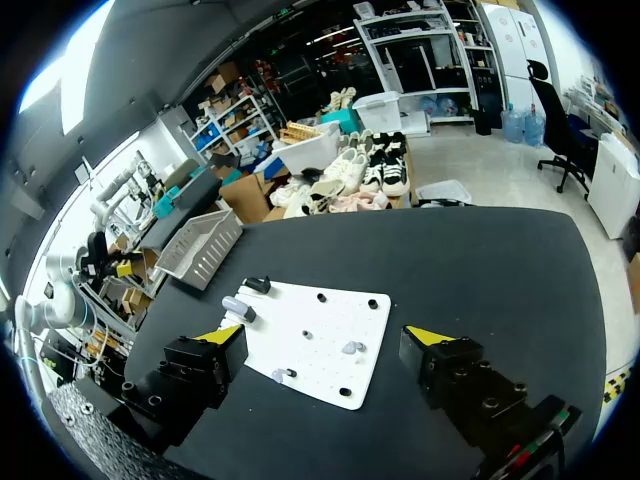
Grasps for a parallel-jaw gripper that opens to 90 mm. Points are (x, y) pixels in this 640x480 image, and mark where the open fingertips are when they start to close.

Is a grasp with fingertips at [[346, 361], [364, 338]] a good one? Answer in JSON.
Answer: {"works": true}

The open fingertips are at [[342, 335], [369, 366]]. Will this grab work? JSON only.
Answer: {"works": true}

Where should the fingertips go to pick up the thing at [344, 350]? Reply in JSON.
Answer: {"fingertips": [[347, 338], [363, 361]]}

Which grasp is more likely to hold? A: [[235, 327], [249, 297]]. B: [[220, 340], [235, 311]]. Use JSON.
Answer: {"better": "A", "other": "finger_hits_object"}

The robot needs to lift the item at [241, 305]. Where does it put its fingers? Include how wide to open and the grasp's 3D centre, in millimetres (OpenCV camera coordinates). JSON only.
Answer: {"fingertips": [[238, 323], [249, 301]], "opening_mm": 46, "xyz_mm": [-141, 108, 341]}

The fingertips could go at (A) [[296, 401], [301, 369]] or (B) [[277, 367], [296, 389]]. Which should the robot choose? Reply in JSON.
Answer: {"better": "B", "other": "misses"}

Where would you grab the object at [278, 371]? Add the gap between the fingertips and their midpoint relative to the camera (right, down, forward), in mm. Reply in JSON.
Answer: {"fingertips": [[285, 392], [290, 361]], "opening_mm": 46, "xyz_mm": [-48, 167, 242]}

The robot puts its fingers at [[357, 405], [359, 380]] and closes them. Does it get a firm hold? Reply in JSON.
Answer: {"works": false, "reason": "slips"}

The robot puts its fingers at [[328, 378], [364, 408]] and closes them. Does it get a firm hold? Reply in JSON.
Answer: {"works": true}

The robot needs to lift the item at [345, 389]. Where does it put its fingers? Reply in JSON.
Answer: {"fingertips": [[345, 404], [347, 380]]}

